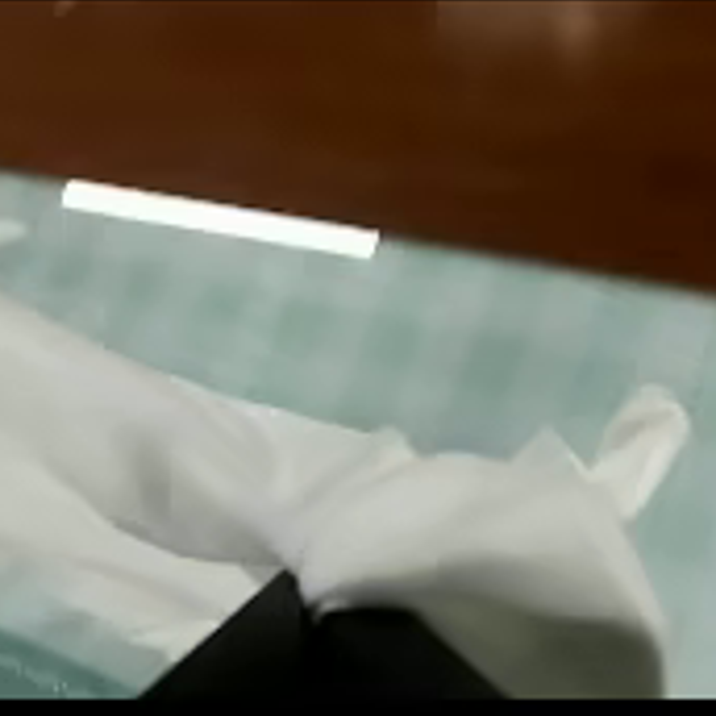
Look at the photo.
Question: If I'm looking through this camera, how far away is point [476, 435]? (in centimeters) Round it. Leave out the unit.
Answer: 65

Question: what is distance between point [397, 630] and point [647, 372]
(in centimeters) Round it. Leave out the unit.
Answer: 52

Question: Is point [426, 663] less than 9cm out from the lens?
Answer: Nope

